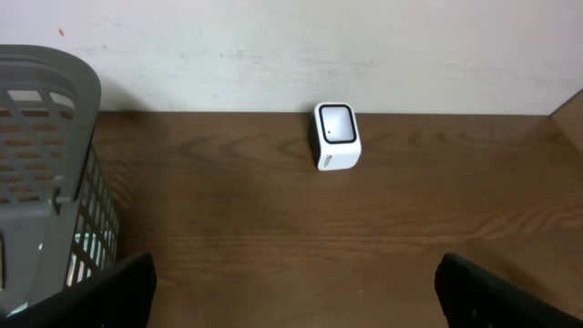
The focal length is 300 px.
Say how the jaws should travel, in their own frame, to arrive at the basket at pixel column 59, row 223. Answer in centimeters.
left: 16.2 cm, down: 5.4 cm, forward: 9.3 cm

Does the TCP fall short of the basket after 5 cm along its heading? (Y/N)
Y

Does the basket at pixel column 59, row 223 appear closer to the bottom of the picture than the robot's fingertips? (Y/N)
N

